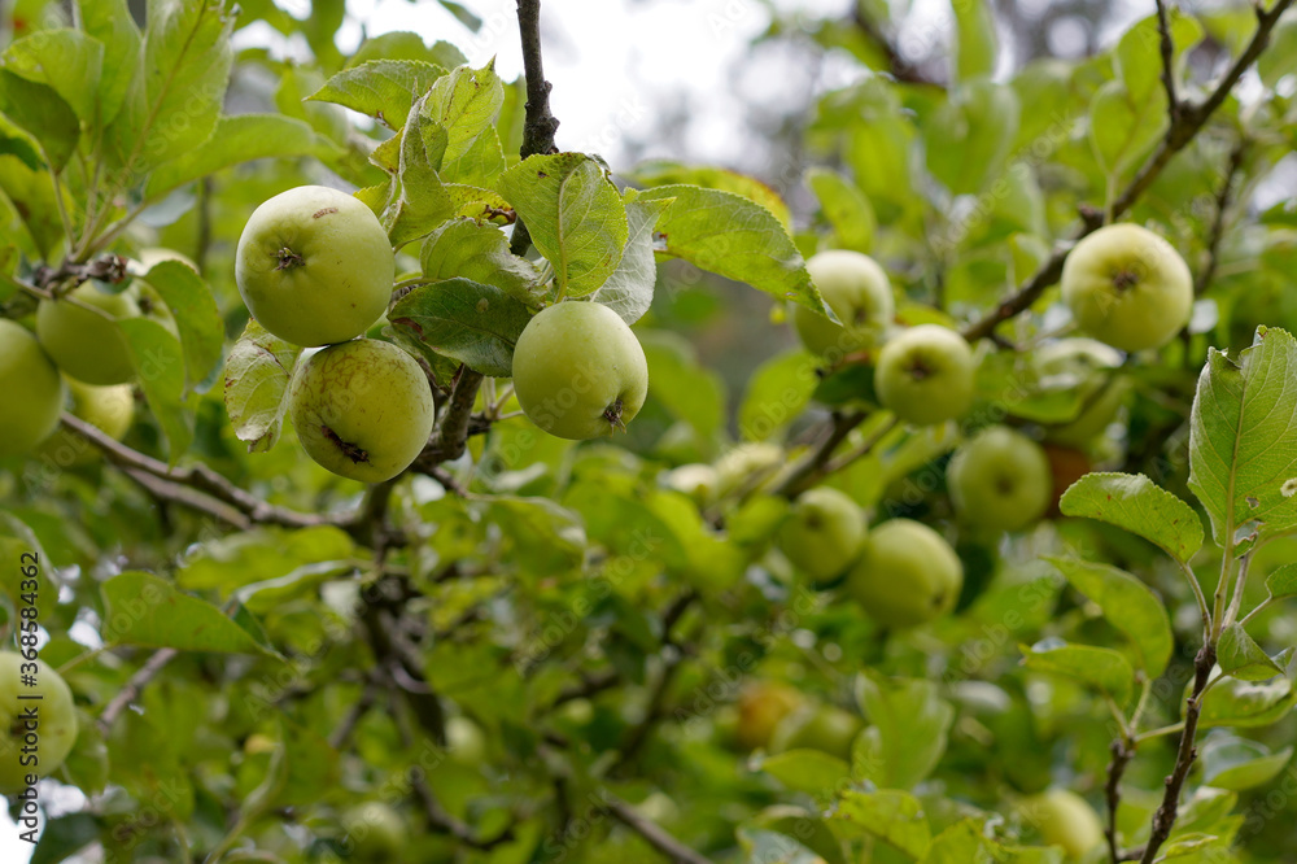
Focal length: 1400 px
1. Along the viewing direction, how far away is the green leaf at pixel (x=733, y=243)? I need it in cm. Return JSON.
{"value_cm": 54.0}
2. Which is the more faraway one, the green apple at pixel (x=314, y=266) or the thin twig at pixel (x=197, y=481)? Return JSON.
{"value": "thin twig"}
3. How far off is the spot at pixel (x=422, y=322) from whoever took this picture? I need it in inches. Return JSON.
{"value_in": 19.9}
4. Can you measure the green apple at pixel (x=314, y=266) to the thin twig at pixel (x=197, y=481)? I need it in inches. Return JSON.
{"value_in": 10.8}
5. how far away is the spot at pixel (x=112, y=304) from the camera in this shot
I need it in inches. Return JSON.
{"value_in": 26.2}
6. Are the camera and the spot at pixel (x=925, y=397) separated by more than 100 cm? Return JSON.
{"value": false}
